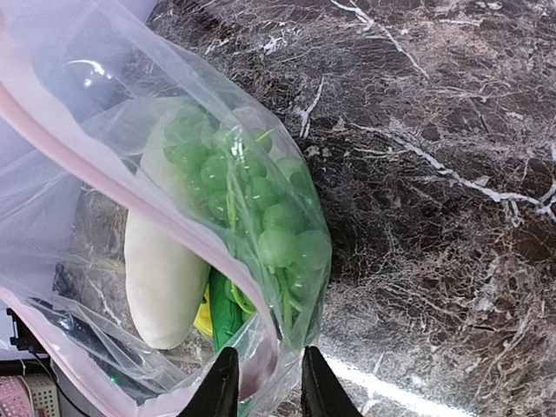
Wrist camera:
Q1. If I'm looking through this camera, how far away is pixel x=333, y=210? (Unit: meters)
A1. 0.257

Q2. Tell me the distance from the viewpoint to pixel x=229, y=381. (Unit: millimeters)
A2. 73

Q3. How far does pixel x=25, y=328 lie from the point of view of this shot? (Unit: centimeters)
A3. 32.0

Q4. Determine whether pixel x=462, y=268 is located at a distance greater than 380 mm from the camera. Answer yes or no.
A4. No

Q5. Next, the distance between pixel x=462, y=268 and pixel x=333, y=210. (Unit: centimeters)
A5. 12.1

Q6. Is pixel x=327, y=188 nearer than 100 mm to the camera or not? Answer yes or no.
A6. No

